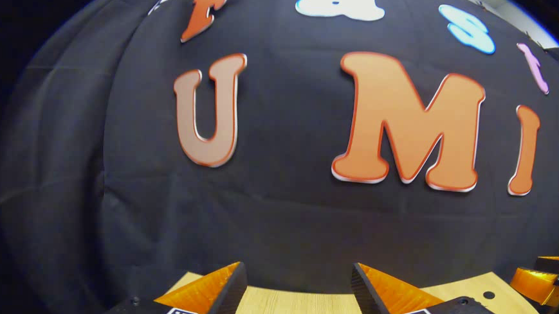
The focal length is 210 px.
Say the depth of the spot at pixel [295, 127]. (in inches)
Answer:
roughly 17.9 inches
The spot at pixel [134, 241] to the spot at pixel [160, 146], how far, in inches?
Answer:
roughly 15.0 inches
camera to the spot at pixel [134, 241] distance pls
(in inches)
Answer:
roughly 20.3 inches
